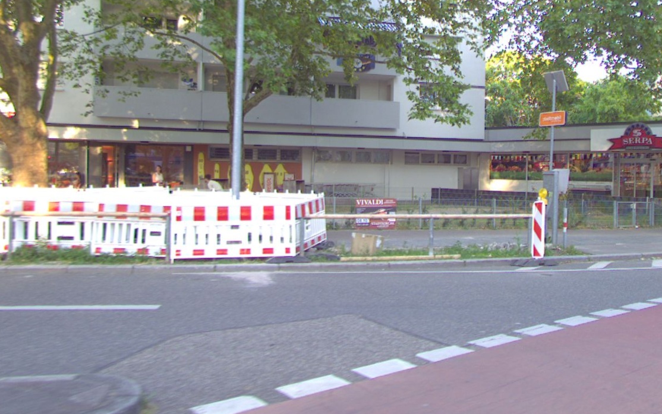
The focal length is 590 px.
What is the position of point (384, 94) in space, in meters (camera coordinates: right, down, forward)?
(3.06, -6.05, 32.73)

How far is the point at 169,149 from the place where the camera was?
35.0m

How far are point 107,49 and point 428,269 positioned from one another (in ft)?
74.8

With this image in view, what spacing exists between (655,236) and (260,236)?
10.5 meters

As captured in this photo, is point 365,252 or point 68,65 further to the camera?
point 68,65

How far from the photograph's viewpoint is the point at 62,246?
10.6 m

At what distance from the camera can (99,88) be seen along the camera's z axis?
90.9 feet

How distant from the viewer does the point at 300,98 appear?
3003 centimetres

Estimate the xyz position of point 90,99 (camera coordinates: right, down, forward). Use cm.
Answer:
(-1126, -487, 2802)

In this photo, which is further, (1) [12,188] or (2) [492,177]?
(2) [492,177]

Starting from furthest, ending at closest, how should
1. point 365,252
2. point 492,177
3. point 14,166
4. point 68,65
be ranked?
point 492,177
point 68,65
point 14,166
point 365,252

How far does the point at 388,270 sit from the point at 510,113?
212 feet

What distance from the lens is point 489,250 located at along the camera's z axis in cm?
1182

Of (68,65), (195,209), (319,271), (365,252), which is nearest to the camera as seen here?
(319,271)

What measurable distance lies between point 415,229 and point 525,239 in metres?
3.49

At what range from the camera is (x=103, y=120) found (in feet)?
92.5

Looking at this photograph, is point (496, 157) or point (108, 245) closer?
point (108, 245)

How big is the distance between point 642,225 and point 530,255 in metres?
9.70

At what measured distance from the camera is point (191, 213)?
34.1ft

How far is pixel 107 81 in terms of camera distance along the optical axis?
29.2m

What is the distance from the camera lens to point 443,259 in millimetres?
10824

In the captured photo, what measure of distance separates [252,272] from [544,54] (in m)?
18.8

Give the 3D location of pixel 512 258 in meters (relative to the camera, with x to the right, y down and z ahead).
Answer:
(3.50, 0.94, 11.24)
